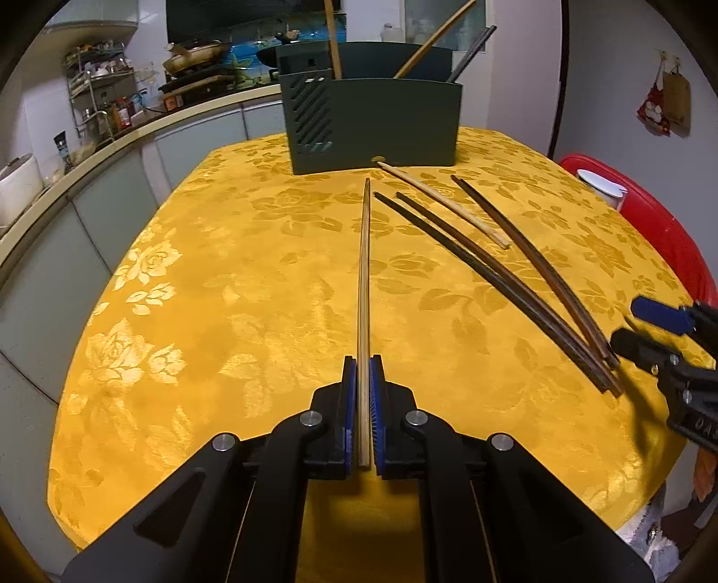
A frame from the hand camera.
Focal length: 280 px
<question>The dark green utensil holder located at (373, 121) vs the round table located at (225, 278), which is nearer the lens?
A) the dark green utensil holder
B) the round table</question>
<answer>B</answer>
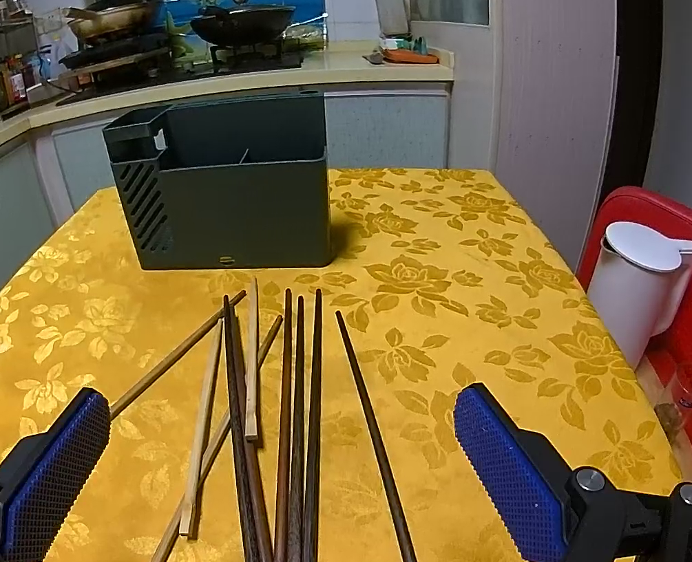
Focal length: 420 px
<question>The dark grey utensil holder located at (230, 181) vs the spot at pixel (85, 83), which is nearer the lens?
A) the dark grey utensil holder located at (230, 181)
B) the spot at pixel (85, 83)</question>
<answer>A</answer>
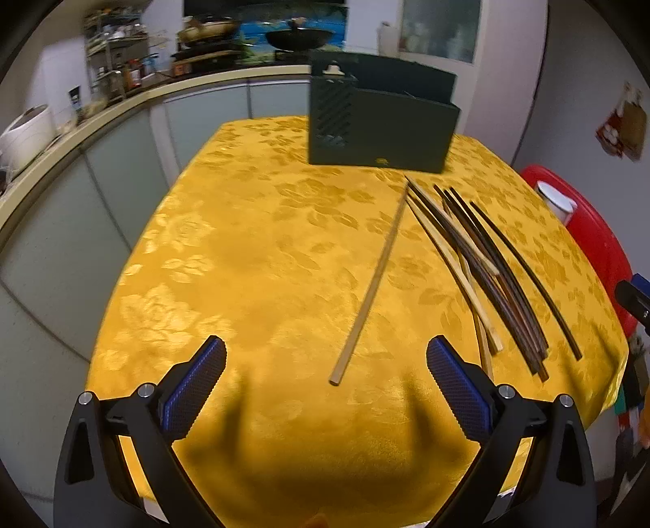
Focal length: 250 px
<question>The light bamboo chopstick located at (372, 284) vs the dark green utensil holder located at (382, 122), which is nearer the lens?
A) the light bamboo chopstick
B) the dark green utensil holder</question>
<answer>A</answer>
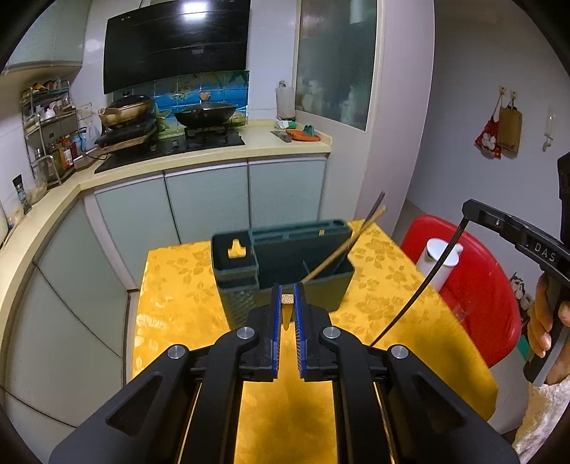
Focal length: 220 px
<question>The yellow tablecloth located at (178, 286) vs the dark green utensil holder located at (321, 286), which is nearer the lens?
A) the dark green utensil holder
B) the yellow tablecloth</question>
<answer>A</answer>
